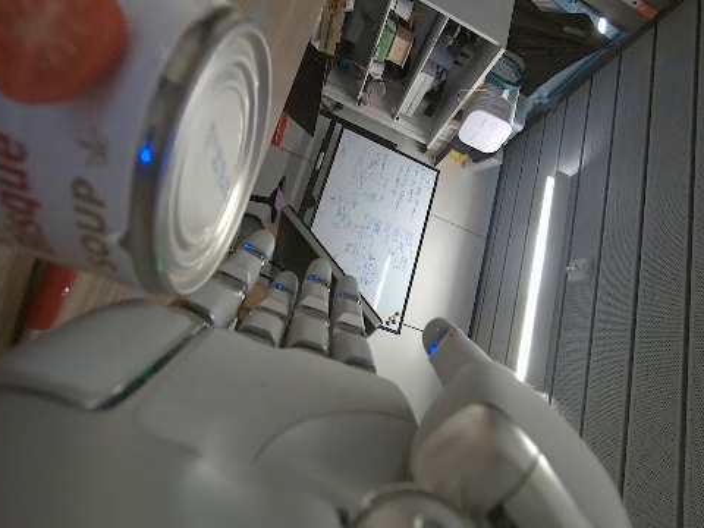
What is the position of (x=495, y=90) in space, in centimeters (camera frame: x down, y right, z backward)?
(-101.4, 90.8, -202.5)

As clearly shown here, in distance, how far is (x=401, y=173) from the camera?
236.6 centimetres

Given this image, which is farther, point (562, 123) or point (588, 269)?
point (562, 123)

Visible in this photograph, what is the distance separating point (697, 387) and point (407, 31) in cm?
209.2

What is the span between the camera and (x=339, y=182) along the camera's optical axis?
7.426ft

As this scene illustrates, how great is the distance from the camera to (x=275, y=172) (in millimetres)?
2294

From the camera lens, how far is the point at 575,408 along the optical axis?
1490 millimetres

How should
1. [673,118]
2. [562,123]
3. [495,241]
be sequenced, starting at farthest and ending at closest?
[495,241]
[562,123]
[673,118]

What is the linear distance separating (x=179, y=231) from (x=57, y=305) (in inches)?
6.28

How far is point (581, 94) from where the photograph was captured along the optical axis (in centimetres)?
211.8

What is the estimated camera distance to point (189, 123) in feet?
0.209

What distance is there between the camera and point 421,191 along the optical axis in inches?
93.65

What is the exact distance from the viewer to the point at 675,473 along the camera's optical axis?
105.4cm

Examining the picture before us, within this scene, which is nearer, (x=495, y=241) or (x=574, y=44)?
(x=574, y=44)

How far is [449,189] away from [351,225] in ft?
3.305

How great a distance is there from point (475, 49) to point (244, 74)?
7.343 feet

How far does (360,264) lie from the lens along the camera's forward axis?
2.208 meters

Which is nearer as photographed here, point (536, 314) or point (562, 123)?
point (536, 314)

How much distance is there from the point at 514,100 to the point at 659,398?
1.704 metres

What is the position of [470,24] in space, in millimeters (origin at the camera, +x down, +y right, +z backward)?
(-1129, 605, -1648)

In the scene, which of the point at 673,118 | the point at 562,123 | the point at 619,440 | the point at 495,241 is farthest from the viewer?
the point at 495,241

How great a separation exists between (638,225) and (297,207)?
188.6 centimetres

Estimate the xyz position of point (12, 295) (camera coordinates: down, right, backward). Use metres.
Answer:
(0.014, -0.163, -0.168)
